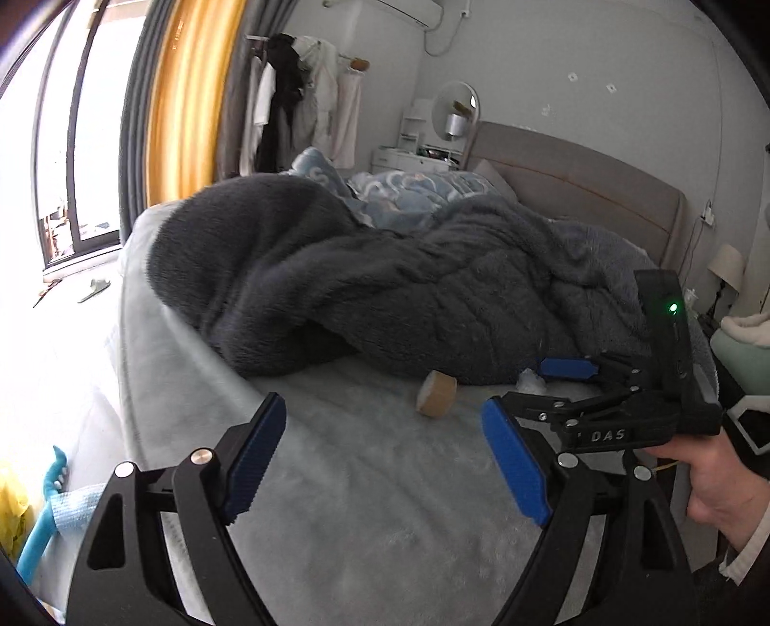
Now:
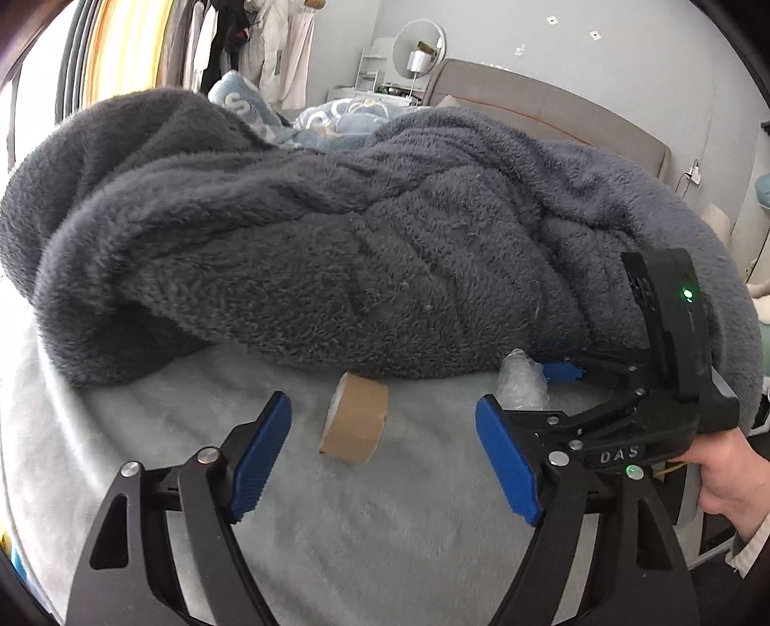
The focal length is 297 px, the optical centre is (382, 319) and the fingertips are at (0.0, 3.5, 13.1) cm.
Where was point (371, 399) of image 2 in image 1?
[448, 386]
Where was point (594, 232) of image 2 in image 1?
[584, 291]
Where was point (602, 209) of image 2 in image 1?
[589, 274]
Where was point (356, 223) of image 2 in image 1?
[433, 289]
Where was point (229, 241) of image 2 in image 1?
[381, 297]
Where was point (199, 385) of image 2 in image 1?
[336, 379]
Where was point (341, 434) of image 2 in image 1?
[431, 402]
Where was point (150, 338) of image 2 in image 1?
[305, 348]
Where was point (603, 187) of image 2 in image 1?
[590, 259]
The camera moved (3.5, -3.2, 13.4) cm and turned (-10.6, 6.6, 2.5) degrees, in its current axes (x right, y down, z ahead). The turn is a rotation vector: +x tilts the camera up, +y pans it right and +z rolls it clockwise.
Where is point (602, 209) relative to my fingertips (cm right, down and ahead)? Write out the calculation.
Same point in image 1: (589, 274)
Lens distortion: too large to triangulate
Depth by eye ≈ 20.2 cm
Right of the camera ≈ 20.2 cm
Down from the camera ≈ -10.1 cm
From the fingertips = (right, down, depth) − fingertips = (20.2, -10.1, 20.2) − (0.0, 3.5, 13.1) = (20.2, -13.6, 7.1) cm
Between the fingers? no
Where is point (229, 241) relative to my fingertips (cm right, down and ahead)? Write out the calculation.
Same point in image 1: (381, 297)
Lens distortion: too large to triangulate
Depth by eye ≈ 11.5 cm
Right of the camera ≈ -6.7 cm
Down from the camera ≈ -3.4 cm
From the fingertips = (right, down, depth) − fingertips = (-6.7, -3.4, 11.5) − (0.0, 3.5, 13.1) = (-6.7, -6.9, -1.6) cm
Between the fingers? no
